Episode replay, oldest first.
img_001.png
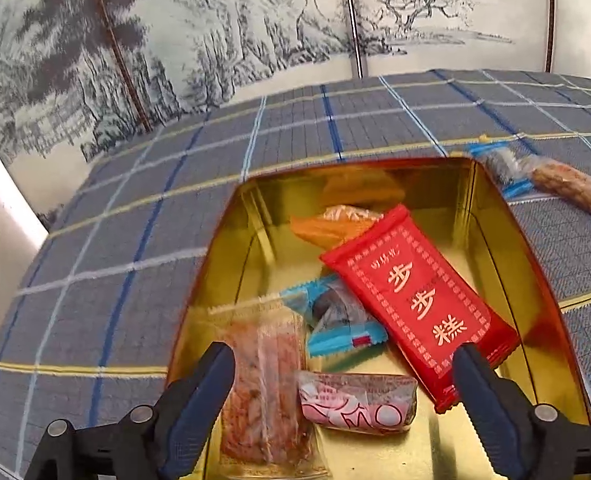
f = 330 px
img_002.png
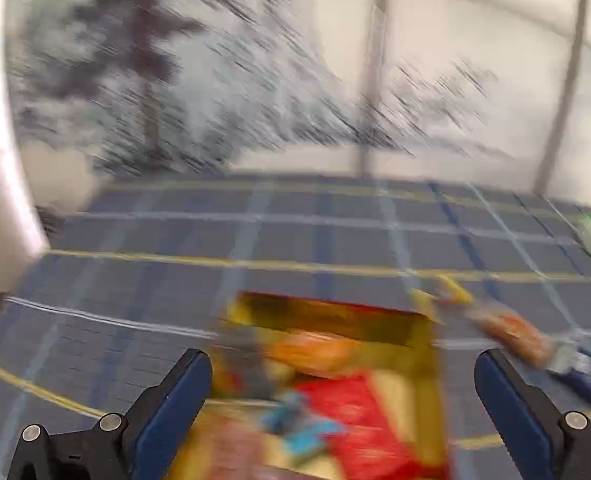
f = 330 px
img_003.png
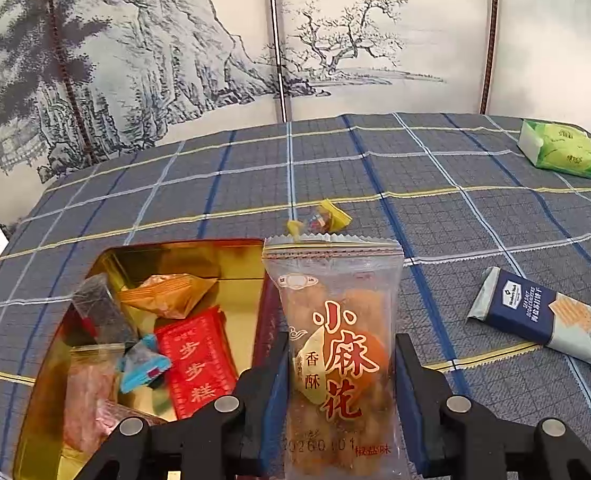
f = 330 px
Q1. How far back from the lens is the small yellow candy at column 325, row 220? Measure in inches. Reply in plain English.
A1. The distance between the lens and the small yellow candy at column 325, row 220 is 12.4 inches.

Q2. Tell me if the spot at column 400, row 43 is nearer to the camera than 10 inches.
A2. No

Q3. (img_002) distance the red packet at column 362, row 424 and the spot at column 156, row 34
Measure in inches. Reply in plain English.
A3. The vector from the red packet at column 362, row 424 to the spot at column 156, row 34 has a length of 29.8 inches.

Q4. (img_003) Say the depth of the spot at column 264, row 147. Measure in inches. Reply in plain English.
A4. Along the camera's viewing axis, the spot at column 264, row 147 is 20.4 inches out.

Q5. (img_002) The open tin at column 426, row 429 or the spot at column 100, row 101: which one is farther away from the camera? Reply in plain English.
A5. Of the open tin at column 426, row 429 and the spot at column 100, row 101, the more remote from the camera is the spot at column 100, row 101.

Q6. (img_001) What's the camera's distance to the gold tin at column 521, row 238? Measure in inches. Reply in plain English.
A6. The range from the camera to the gold tin at column 521, row 238 is 5.5 inches.

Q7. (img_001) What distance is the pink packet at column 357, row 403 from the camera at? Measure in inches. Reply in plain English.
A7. The z-distance from the camera to the pink packet at column 357, row 403 is 4.8 inches.

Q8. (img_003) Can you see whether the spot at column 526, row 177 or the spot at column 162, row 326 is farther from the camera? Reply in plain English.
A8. Between the spot at column 526, row 177 and the spot at column 162, row 326, the object deeper in the scene is the spot at column 526, row 177.

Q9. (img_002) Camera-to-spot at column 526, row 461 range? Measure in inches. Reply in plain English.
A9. From where the picture was taken, the spot at column 526, row 461 is about 2.1 inches away.

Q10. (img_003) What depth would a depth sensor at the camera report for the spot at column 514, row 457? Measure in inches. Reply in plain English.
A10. Looking through the camera, the spot at column 514, row 457 is about 2.0 inches away.

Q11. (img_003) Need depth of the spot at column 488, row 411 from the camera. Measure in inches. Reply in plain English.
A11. From where the picture was taken, the spot at column 488, row 411 is about 2.5 inches away.

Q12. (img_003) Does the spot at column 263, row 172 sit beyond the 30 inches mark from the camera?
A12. No

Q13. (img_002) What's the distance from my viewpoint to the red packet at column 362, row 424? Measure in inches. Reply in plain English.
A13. Relative to the camera, the red packet at column 362, row 424 sits at a depth of 8.2 inches.

